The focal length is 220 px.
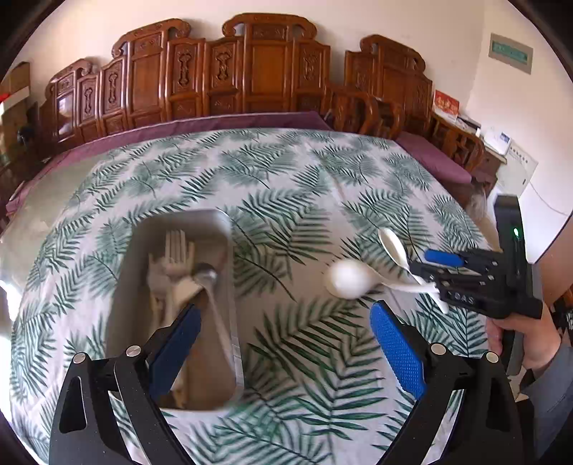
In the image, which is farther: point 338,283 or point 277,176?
point 277,176

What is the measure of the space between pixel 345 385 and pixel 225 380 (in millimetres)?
115

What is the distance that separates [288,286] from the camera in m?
0.25

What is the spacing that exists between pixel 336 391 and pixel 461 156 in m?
1.45

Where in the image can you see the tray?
(229, 322)

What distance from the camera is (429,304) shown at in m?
0.24

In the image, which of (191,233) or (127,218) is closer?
(191,233)

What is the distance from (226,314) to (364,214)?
0.861ft

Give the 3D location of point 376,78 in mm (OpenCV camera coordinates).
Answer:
(555, -1017, 990)

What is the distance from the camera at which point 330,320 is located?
22.3 centimetres

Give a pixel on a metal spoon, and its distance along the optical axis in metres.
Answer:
(206, 277), 0.240 metres

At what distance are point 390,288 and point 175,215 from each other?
0.924 ft

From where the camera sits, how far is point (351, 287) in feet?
0.77

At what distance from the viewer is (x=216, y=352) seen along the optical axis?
188 millimetres

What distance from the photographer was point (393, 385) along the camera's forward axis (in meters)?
0.17

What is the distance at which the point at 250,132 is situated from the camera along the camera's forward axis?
54.3cm

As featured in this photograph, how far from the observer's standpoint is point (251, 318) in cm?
21.7

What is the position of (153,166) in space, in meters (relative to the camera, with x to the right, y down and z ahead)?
(-0.300, -0.174, 0.409)

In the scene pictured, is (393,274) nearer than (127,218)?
Yes
